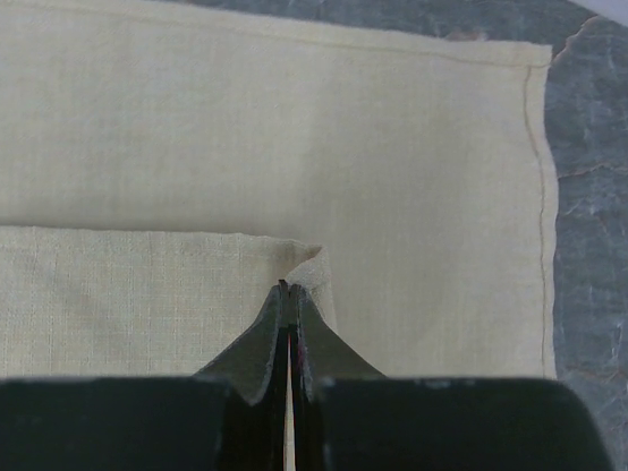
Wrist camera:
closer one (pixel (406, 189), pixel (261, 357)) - Pixel (261, 357).
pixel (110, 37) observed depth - 0.183 m.
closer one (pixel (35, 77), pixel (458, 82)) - Pixel (35, 77).
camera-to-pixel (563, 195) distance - 0.230 m.
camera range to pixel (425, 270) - 0.207 m.
